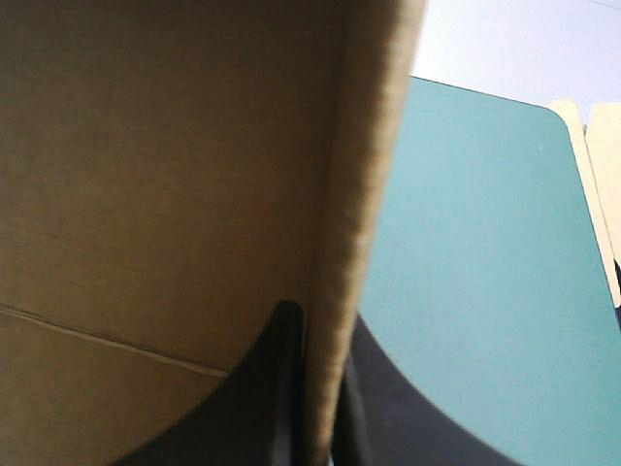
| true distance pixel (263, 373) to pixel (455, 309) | 0.425 metres. |
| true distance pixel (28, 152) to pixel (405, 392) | 0.156 metres. |
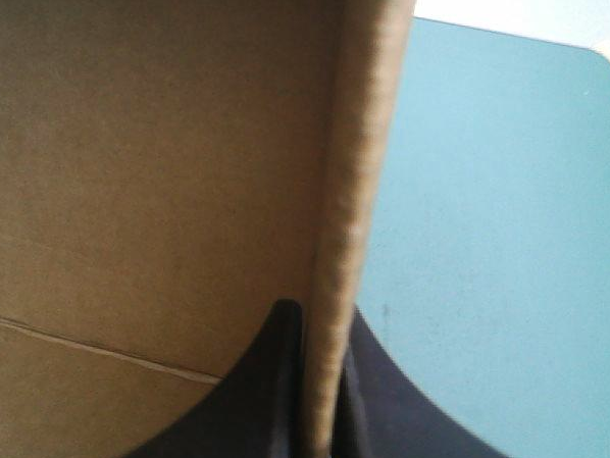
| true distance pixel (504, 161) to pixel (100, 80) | 0.450 metres. |
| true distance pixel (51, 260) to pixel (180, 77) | 0.091 metres. |
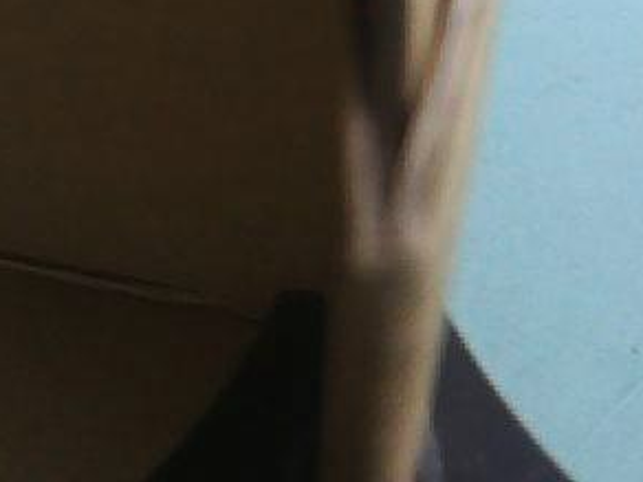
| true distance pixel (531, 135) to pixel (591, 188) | 0.022 metres. |
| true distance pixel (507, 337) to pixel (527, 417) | 0.019 metres. |
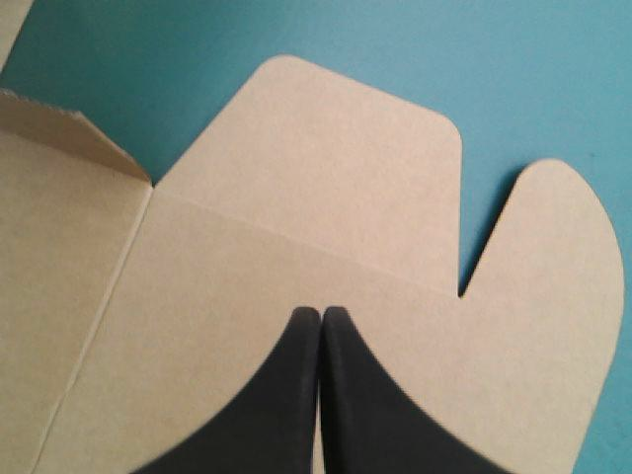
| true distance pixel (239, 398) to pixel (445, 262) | 0.223 metres. |
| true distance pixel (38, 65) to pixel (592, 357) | 0.355 metres. |
